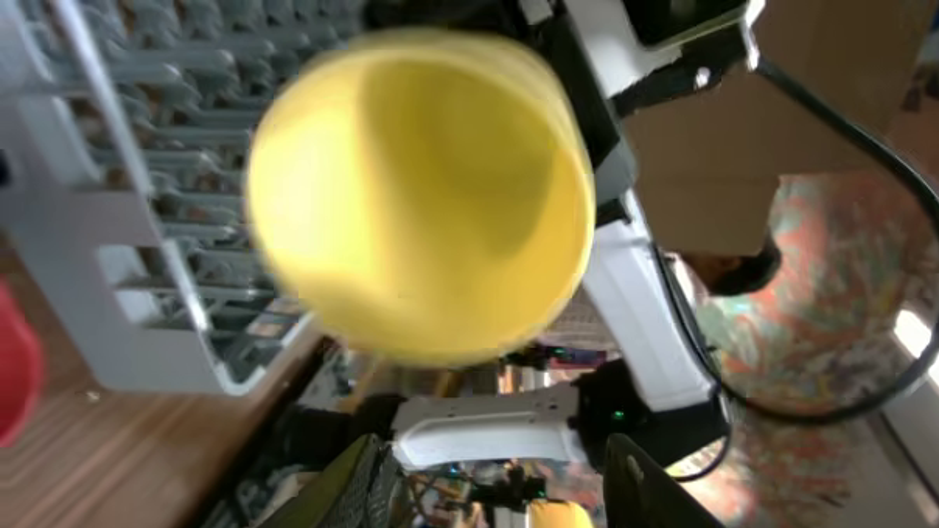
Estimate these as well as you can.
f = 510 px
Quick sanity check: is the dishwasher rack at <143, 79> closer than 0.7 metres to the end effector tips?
yes
